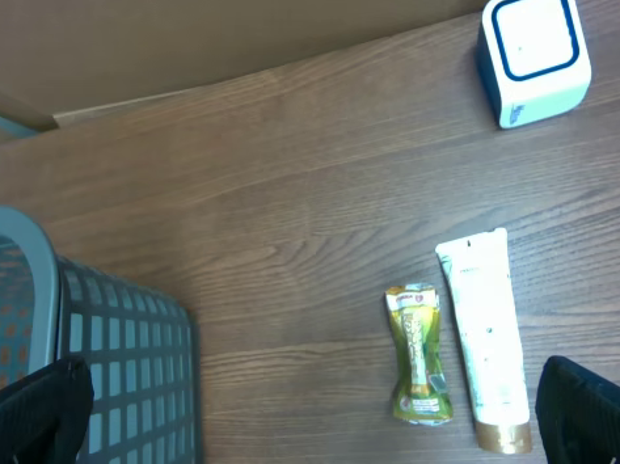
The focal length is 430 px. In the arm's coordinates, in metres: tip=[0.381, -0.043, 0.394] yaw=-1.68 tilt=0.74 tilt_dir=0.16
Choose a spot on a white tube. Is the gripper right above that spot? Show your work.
White tube: at (472, 256)
Where the gripper would land: (389, 349)
Error right in the picture ≈ 0.091 m
Error up in the picture ≈ 0.096 m
Picture right, in the arm's axes = (cos(yaw), sin(yaw)) = (cos(-1.68), sin(-1.68)) = (-0.109, -0.994)
Picture up, in the arm's axes = (-sin(yaw), cos(yaw)) = (0.994, -0.109)
Move = error right × picture right + error up × picture up = 0.091 × (-0.109, -0.994) + 0.096 × (0.994, -0.109) = (0.086, -0.101) m
Target = tip + move = (0.381, -0.043) + (0.086, -0.101) = (0.467, -0.144) m
Length of the move = √(0.086² + (-0.101)²) = 0.133 m
Lined up (within 0.02 m)? 0.133 ≥ 0.02, so no
